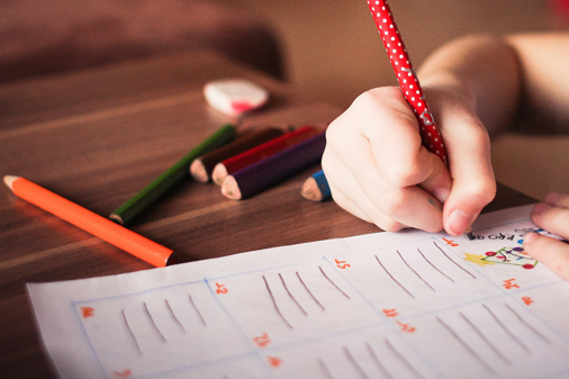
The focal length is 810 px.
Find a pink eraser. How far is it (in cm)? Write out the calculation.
Position in the image: (235, 96)
Edge pixels: (204, 93), (268, 98)
Apparent span = sqrt((268 - 204)^2 + (98 - 93)^2) = 64 px
Real span: about 3.2 cm
Depth = focal length * real span / apparent span = 810 * 3.2 / 64 = 40.5 cm
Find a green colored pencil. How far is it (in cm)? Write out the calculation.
Position in the image: (170, 177)
Edge pixels: (115, 220), (235, 126)
Apparent span = sqrt((235 - 115)^2 + (220 - 126)^2) = 152 px
Real span: about 6.0 cm
Depth = focal length * real span / apparent span = 810 * 6.0 / 152 = 32.0 cm
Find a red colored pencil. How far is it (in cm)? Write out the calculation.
Position in the image: (262, 152)
Edge pixels: (213, 176), (317, 127)
Apparent span = sqrt((317 - 213)^2 + (176 - 127)^2) = 115 px
Real span: about 4.7 cm
Depth = focal length * real span / apparent span = 810 * 4.7 / 115 = 33.1 cm
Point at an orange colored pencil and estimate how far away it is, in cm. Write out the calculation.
Position in the image: (90, 223)
Edge pixels: (5, 178), (171, 261)
Apparent span = sqrt((171 - 5)^2 + (261 - 178)^2) = 186 px
Real span: about 6.7 cm
Depth = focal length * real span / apparent span = 810 * 6.7 / 186 = 29.2 cm
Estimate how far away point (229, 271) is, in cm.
27.4
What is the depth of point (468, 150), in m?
0.28
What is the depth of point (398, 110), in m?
0.28
